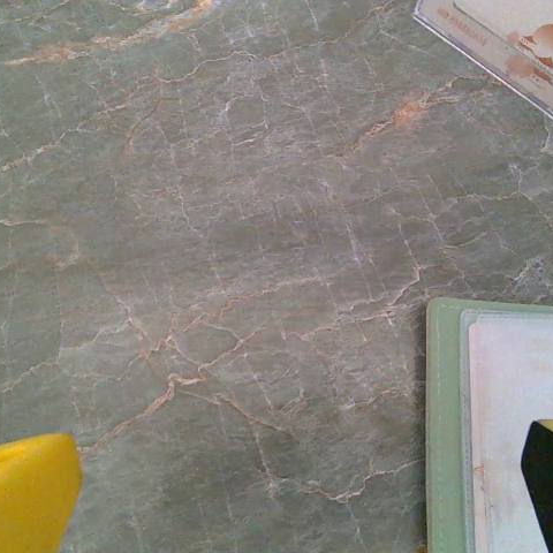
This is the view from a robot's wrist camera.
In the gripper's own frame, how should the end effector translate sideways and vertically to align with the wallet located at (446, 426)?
Move 5.4 centimetres to the right and 5.1 centimetres down.
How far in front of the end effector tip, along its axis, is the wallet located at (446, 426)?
The wallet located at (446, 426): 5.8 centimetres.
